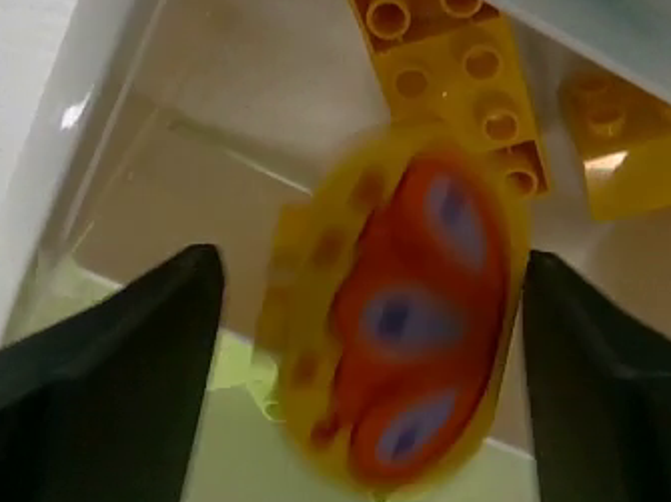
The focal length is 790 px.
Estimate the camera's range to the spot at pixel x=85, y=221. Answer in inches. I'd say 6 inches.
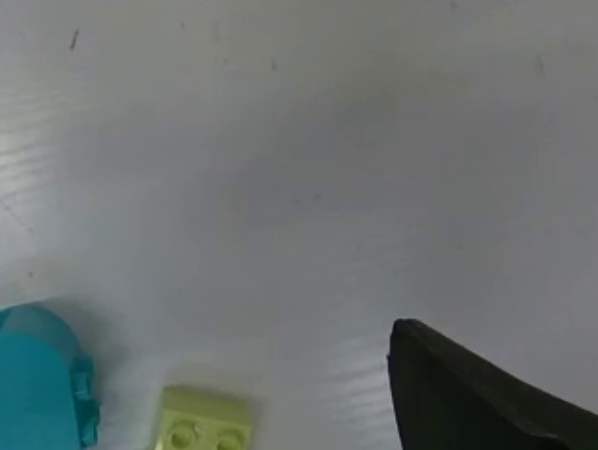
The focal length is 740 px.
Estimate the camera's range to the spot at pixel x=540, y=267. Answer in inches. I'd say 11 inches.
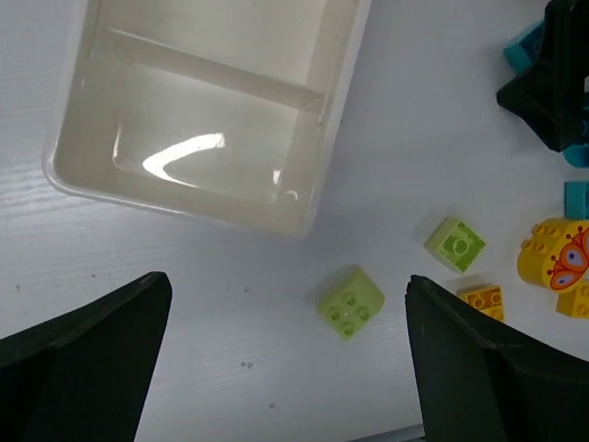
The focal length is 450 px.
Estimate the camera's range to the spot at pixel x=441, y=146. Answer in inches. I'd say 14 inches.
